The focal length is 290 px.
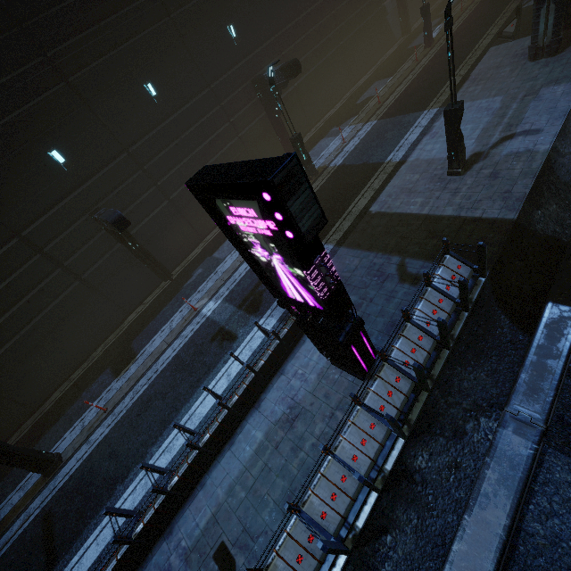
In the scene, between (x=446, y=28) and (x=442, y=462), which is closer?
(x=442, y=462)

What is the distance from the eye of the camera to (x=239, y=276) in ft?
43.8

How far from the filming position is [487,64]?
15.4 metres

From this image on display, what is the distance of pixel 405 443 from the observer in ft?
20.6

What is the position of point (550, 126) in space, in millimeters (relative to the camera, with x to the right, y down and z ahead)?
(9595, -5757, 10320)

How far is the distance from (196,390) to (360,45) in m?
28.1

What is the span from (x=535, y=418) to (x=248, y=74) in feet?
66.8

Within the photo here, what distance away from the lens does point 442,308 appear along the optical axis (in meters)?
7.33

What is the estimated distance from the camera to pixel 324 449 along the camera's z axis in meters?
5.71

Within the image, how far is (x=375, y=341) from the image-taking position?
8.09m

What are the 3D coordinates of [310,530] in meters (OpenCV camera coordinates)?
(0.45, 4.34, 5.06)

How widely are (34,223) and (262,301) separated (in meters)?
10.5

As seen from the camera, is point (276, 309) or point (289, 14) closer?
point (276, 309)

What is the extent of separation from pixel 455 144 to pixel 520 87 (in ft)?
20.9

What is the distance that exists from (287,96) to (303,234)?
19.7m

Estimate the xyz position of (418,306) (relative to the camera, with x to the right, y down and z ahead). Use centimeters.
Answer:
(343, 54, 734)

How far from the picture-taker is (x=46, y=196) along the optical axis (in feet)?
40.8

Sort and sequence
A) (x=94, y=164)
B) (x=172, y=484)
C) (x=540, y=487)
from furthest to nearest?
(x=94, y=164) → (x=172, y=484) → (x=540, y=487)

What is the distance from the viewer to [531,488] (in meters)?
5.71

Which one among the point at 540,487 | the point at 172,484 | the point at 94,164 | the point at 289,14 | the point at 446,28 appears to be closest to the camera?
the point at 540,487

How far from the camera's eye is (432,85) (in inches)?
666

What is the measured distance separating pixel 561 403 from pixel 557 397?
0.73ft

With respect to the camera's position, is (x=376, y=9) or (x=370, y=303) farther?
(x=376, y=9)
